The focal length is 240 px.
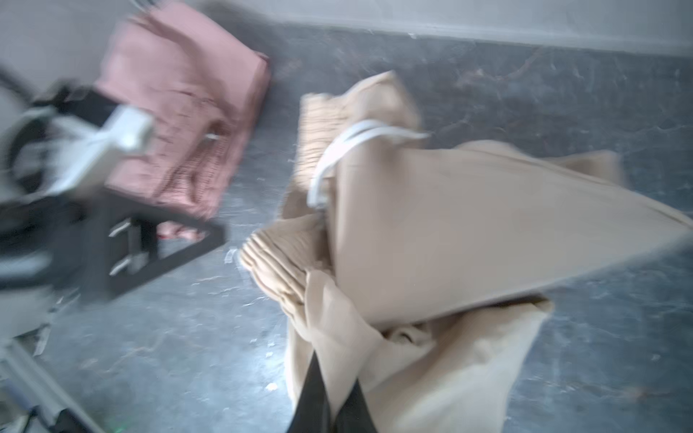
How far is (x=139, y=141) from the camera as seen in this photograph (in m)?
0.20

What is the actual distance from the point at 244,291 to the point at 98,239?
0.23m

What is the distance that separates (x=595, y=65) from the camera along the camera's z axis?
284 mm

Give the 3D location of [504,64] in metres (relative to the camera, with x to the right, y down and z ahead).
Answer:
(0.221, -0.184, 0.312)

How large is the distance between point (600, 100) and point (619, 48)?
62mm

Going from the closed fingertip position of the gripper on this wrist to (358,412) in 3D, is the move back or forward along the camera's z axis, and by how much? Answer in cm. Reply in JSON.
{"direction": "back", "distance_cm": 3.1}

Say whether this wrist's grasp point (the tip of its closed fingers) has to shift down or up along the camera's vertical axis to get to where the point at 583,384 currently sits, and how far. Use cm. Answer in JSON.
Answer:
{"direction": "down", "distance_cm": 10.8}

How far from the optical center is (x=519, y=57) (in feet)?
1.01

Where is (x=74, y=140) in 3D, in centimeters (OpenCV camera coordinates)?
(-19.1, -5.3, 17.9)

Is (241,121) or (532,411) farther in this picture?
(241,121)

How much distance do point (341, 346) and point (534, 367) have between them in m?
0.30

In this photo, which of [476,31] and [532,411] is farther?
[476,31]

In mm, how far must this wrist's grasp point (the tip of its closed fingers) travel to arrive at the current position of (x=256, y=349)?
300

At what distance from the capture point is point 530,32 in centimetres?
30.7

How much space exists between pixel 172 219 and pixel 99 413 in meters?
0.47

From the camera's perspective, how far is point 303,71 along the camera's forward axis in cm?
39.7

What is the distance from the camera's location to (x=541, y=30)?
302 millimetres

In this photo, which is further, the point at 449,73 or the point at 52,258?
the point at 449,73

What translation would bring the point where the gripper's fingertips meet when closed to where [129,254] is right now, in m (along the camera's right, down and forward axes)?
(-0.136, -0.026, 0.069)

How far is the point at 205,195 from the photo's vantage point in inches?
15.65

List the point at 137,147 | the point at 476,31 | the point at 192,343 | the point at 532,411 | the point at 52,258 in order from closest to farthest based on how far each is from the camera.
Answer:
the point at 52,258 → the point at 137,147 → the point at 532,411 → the point at 476,31 → the point at 192,343

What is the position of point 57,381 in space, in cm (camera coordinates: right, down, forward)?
(-50.5, 28.3, 44.3)

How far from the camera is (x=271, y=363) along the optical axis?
0.34 metres

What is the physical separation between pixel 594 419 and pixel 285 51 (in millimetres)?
590

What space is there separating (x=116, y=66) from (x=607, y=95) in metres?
0.65

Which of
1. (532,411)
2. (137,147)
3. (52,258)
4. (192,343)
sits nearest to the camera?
(52,258)

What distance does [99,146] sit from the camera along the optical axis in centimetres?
18.4
